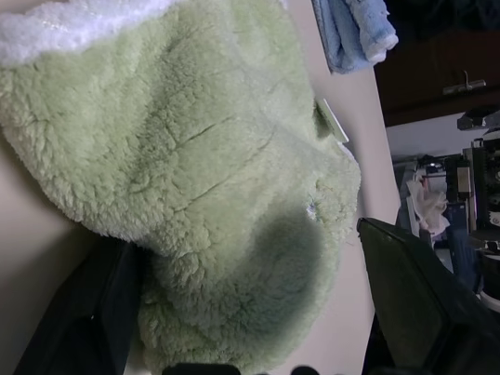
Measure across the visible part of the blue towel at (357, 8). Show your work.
Actual size ≈ 6.3 cm
Edge pixels: (317, 19), (383, 2)
Size in pixels = √((383 - 317)² + (19 - 2)²) = 68 px
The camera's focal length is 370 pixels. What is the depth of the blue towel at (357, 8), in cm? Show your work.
Depth = focal length × actual size / size in pixels = 370 × 6.3 / 68 = 34.3 cm
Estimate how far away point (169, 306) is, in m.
0.108
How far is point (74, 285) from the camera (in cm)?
8.1
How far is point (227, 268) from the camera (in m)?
0.107
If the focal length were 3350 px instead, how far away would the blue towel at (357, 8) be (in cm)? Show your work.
Depth = focal length × actual size / size in pixels = 3350 × 6.3 / 68 = 310.4 cm
